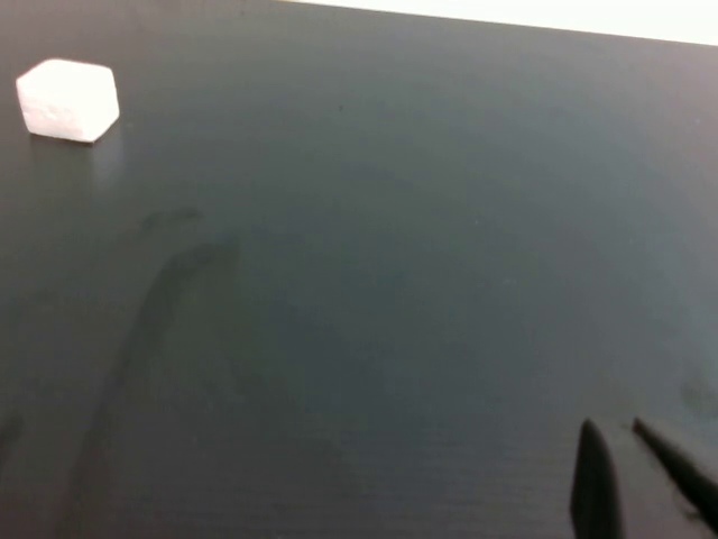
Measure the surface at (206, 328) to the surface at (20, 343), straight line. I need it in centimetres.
5.4 cm
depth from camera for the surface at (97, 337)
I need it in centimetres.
20.8 cm
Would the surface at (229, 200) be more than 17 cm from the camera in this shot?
yes
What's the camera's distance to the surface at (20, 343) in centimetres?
20.3 cm
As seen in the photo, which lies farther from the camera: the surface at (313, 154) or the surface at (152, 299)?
the surface at (313, 154)
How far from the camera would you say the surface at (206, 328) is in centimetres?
21.5 cm
